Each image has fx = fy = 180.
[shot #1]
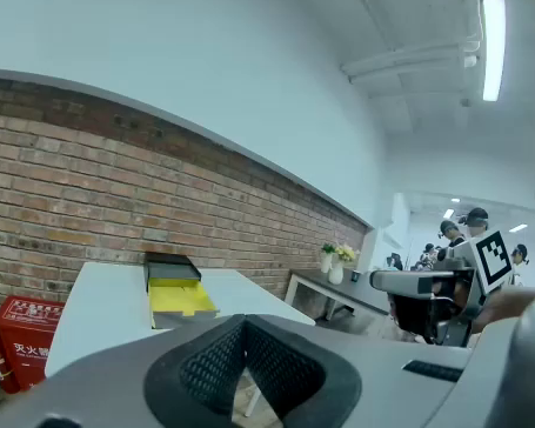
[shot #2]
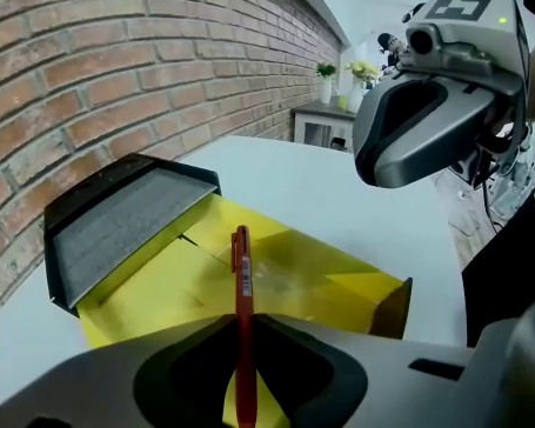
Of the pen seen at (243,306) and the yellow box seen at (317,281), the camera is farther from the yellow box.
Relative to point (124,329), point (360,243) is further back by ten centimetres.
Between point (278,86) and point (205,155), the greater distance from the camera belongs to point (278,86).
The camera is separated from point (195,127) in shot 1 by seventy-one centimetres.
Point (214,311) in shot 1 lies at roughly forty-four centimetres from the camera.
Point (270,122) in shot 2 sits eighty-one centimetres from the camera.
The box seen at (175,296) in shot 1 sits fifty-two centimetres from the camera.
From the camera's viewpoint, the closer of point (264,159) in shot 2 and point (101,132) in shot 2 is point (101,132) in shot 2.
